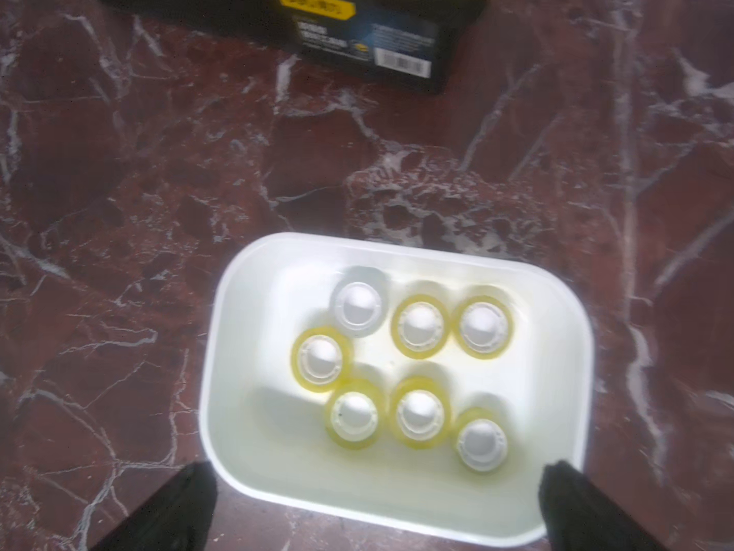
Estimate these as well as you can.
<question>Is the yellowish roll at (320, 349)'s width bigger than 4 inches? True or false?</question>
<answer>False.</answer>
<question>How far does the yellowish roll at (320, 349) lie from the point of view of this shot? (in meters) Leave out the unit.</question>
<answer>0.293</answer>
